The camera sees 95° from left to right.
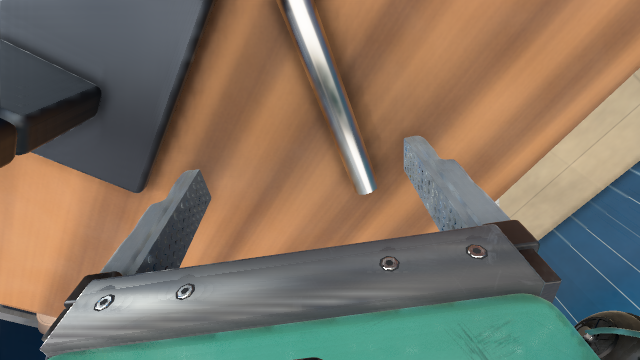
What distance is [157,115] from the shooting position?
154mm

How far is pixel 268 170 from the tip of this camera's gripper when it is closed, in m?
0.033

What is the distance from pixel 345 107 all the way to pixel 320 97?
0.046 ft

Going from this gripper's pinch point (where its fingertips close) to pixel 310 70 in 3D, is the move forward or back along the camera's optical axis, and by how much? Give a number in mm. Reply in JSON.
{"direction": "back", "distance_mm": 20}

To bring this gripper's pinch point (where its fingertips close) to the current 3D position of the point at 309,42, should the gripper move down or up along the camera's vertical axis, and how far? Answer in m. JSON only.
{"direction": "up", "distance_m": 0.057}

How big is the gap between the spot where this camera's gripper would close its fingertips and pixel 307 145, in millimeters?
21

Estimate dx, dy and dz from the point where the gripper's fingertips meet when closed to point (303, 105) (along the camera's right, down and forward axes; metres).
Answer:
(0.000, -0.036, 0.002)

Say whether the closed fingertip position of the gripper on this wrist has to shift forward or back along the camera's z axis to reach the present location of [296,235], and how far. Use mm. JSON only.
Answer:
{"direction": "forward", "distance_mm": 52}

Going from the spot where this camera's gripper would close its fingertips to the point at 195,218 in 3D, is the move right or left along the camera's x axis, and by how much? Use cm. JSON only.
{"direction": "left", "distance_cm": 5.3}

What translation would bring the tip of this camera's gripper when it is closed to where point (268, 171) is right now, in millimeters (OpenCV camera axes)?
(-24, 1, 23)

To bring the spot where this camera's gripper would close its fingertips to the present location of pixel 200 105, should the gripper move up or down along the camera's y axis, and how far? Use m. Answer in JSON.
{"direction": "up", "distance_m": 0.035}

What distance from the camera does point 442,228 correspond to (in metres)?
0.118

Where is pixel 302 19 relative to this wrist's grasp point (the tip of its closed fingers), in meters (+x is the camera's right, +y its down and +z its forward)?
(0.001, -0.065, -0.033)

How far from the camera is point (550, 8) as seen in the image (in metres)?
0.147

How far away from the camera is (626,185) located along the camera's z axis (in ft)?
3.796

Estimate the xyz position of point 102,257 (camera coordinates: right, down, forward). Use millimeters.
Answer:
(-161, 57, 218)

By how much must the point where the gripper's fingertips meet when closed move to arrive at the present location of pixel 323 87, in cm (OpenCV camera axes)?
(1.1, -4.0, -1.8)

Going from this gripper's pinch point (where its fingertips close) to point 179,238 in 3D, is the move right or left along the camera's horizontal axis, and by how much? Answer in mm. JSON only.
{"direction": "left", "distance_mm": 53}

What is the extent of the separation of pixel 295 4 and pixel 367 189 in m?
0.105
